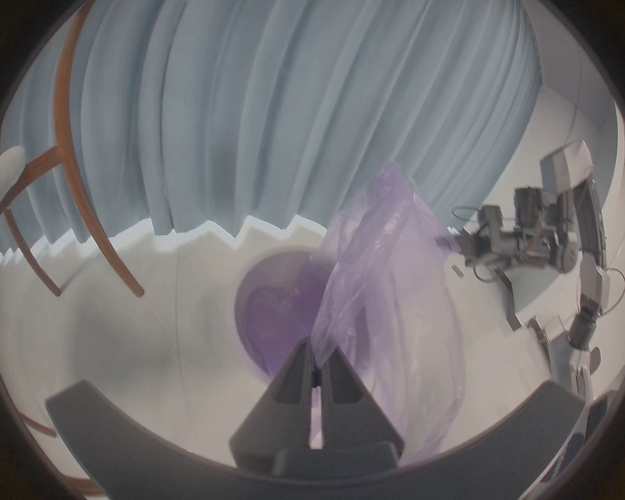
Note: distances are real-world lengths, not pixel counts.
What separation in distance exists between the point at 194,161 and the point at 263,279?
39.4 centimetres

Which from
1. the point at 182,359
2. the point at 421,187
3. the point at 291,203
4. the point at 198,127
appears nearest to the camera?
the point at 182,359

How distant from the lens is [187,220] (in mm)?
464

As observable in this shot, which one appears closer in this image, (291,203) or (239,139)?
(239,139)

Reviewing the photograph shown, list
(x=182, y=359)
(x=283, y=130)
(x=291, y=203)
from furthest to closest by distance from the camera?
(x=291, y=203) → (x=283, y=130) → (x=182, y=359)

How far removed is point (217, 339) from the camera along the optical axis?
337 mm

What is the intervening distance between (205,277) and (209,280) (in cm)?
1.6

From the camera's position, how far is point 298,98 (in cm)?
36.9

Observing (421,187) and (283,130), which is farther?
(421,187)

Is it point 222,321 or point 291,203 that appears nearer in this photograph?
point 222,321

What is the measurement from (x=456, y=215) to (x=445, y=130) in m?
1.244

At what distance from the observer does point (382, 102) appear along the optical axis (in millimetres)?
407

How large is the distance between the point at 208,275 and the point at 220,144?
373 mm

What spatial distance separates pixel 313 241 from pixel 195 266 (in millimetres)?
458

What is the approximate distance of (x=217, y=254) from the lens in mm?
506

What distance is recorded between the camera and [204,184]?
1.501ft

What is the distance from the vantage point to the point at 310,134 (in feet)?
1.406

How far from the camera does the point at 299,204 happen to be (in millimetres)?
714

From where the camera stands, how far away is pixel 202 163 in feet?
1.329

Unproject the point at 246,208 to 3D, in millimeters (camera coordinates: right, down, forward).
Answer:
(-242, -155, 586)

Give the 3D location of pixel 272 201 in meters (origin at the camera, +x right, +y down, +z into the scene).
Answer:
(-0.144, -0.180, 0.594)

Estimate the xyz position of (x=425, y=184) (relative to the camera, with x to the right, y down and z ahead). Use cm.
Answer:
(68.4, -40.0, 85.1)

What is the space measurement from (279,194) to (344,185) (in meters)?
0.252
